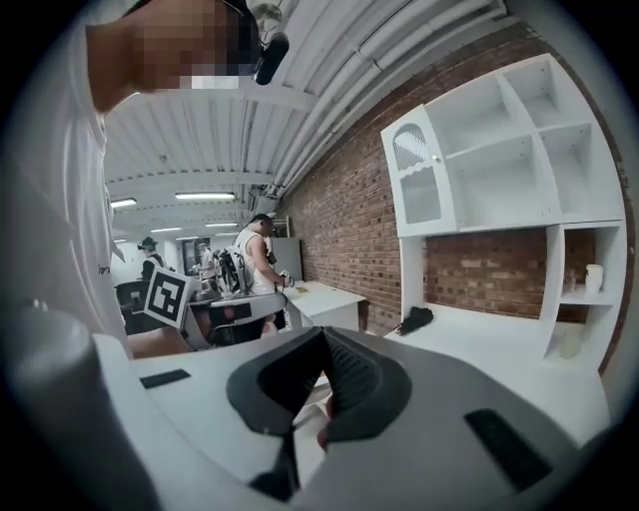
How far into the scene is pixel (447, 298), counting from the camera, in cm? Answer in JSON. {"result_cm": 77.9}
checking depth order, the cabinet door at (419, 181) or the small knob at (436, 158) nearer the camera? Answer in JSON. {"result": "small knob"}
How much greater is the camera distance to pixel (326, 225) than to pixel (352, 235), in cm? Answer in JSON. {"result_cm": 41.8}
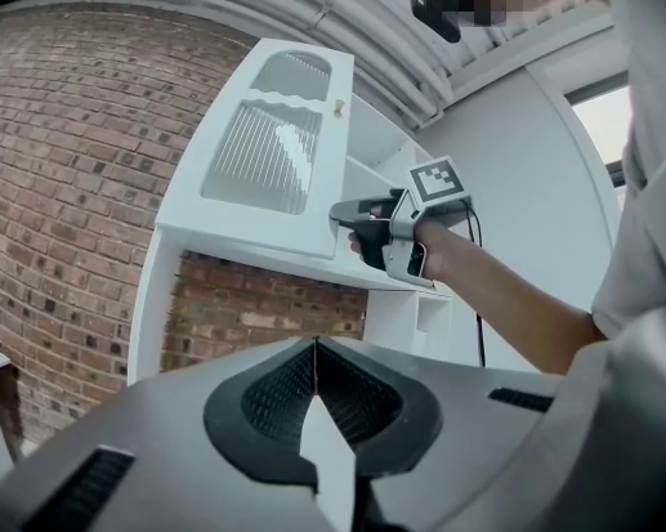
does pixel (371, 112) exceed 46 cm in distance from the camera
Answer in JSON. {"result": true}
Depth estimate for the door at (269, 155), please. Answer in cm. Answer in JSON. {"result_cm": 34.9}
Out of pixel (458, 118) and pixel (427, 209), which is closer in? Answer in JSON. {"result": "pixel (427, 209)"}
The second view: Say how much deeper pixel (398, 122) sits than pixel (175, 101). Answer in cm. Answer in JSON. {"result_cm": 87.6}
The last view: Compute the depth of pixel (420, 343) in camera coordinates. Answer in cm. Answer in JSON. {"result_cm": 77.5}
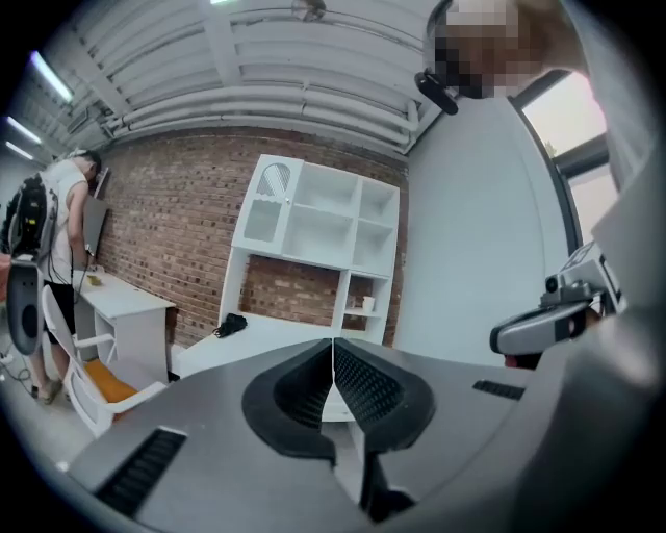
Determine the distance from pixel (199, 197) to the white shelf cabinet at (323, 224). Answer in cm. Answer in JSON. {"result_cm": 113.9}
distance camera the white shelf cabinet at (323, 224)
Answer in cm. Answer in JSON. {"result_cm": 116.4}
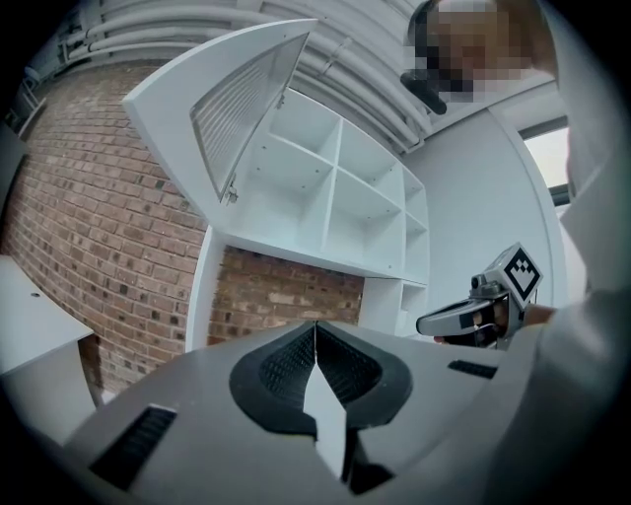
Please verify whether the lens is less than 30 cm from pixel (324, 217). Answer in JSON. {"result": false}
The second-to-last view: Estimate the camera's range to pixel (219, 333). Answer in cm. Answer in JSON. {"result_cm": 69.3}
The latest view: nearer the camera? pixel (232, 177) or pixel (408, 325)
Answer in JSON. {"result": "pixel (232, 177)"}
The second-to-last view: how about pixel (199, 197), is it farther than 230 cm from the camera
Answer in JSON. {"result": false}
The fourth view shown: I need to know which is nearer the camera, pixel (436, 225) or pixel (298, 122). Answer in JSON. {"result": "pixel (298, 122)"}
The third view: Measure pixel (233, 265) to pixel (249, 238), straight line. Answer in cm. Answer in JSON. {"result_cm": 20.0}
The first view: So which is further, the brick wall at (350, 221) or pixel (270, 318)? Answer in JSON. {"result": "brick wall at (350, 221)"}
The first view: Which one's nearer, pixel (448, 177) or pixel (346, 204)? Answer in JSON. {"result": "pixel (448, 177)"}
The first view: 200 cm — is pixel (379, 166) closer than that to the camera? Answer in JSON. {"result": true}
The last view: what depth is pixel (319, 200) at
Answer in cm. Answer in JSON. {"result_cm": 51.4}
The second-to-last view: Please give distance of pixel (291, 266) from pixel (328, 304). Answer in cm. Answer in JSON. {"result_cm": 40.7}
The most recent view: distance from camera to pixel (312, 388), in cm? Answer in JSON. {"result_cm": 46.3}
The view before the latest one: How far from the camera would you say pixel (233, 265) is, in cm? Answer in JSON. {"result_cm": 85.8}
